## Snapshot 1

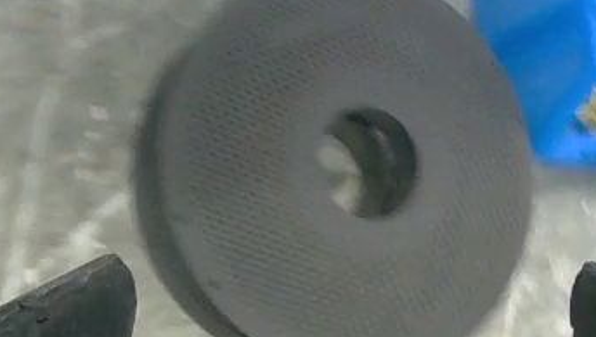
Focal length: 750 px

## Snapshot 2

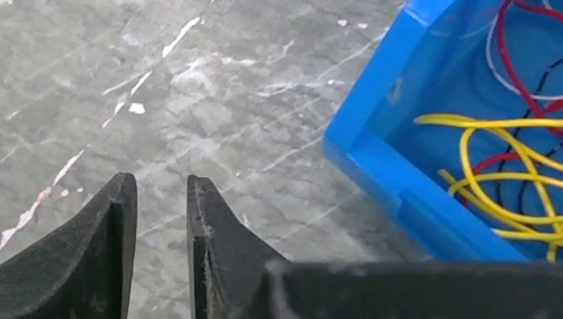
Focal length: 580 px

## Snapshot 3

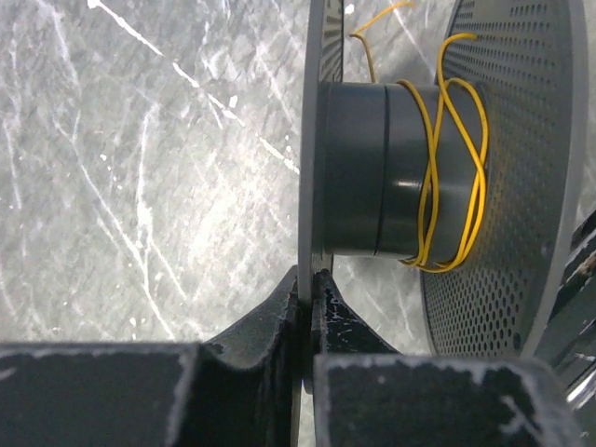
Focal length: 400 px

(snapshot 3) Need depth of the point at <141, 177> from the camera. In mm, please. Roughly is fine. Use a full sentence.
The depth at the point at <141, 177> is 351 mm.
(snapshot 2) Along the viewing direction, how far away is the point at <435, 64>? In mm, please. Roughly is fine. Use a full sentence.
The camera is separated from the point at <435, 64> by 253 mm.
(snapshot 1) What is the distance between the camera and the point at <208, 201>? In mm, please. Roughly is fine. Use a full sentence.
The distance from the camera to the point at <208, 201> is 321 mm.
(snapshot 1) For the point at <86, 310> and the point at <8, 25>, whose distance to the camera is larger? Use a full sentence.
Ranking the point at <86, 310> and the point at <8, 25> by depth, the farther comes out as the point at <8, 25>.
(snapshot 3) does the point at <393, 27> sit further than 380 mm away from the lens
No
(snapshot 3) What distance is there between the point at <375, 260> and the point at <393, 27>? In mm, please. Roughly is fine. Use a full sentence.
The point at <375, 260> and the point at <393, 27> sit about 171 mm from each other.
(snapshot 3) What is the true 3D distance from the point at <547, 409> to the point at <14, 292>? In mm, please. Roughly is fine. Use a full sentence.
distance from the point at <547, 409> to the point at <14, 292> is roughly 465 mm
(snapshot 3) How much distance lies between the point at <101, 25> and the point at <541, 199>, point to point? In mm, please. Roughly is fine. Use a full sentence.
The actual distance between the point at <101, 25> and the point at <541, 199> is close to 384 mm.
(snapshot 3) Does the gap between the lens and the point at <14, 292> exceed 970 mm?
No
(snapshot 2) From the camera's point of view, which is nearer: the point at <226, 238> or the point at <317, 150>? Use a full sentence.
Of the point at <226, 238> and the point at <317, 150>, the one in front from the camera's view is the point at <226, 238>.
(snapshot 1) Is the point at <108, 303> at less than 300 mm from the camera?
Yes
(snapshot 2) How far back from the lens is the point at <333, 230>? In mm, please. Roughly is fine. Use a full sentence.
The camera is separated from the point at <333, 230> by 290 mm.
